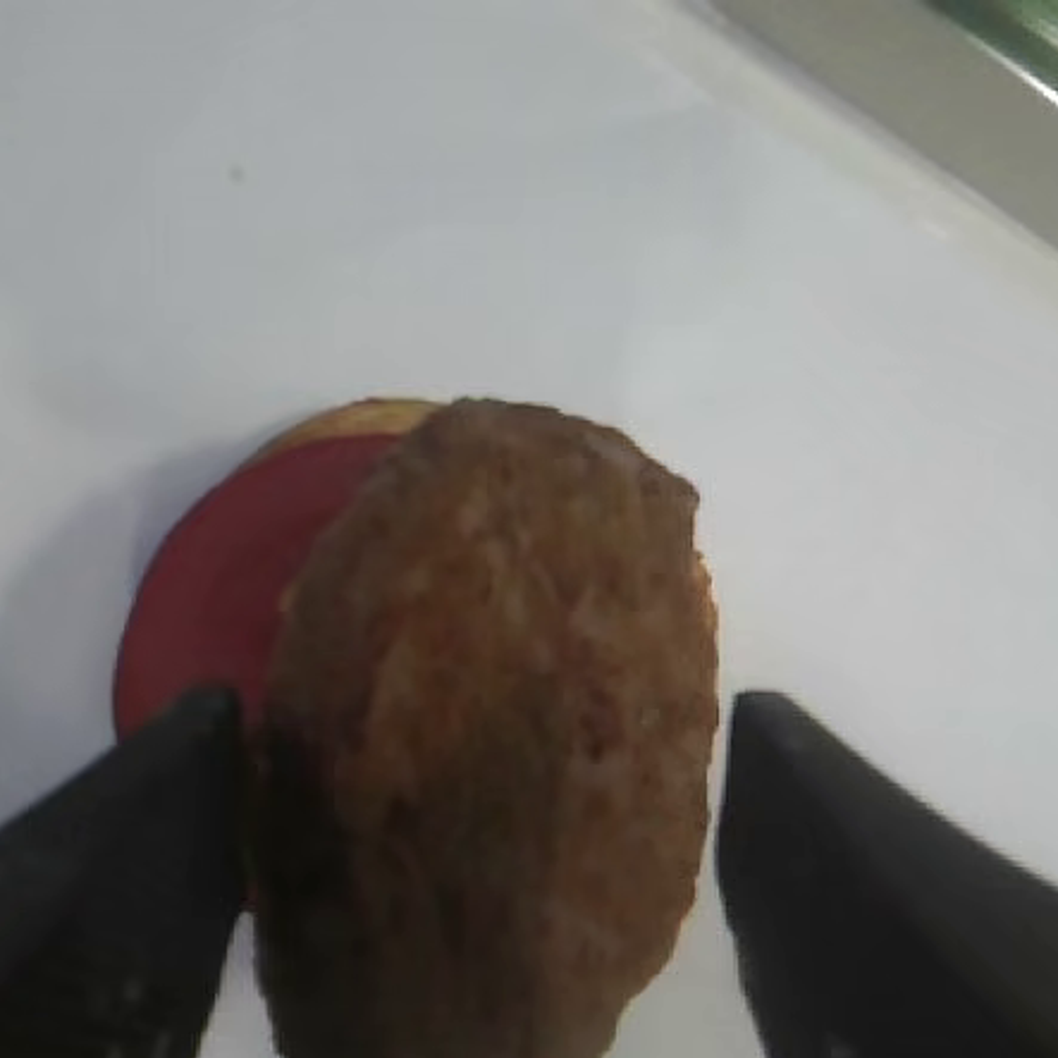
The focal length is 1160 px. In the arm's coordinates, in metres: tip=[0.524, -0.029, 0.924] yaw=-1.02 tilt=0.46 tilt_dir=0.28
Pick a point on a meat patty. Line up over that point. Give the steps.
Meat patty: at (483, 741)
Spot straight below the gripper: (489, 776)
Offset right in the picture ≈ -0.002 m
Offset up in the picture ≈ 0.005 m
Picture right, in the arm's axes = (cos(yaw), sin(yaw)) = (cos(-1.02), sin(-1.02)) = (0.523, -0.852)
Picture up, in the arm's axes = (-sin(yaw), cos(yaw)) = (0.852, 0.523)
Move = offset right × picture right + offset up × picture up = -0.002 × (0.523, -0.852) + 0.005 × (0.852, 0.523) = (0.003, 0.004) m
Target = tip + move = (0.524, -0.029) + (0.003, 0.004) = (0.527, -0.025) m
Length of the move = √(0.003² + 0.004²) = 0.005 m
Lined up before the move (within 0.02 m)? 0.005 < 0.02, so yes
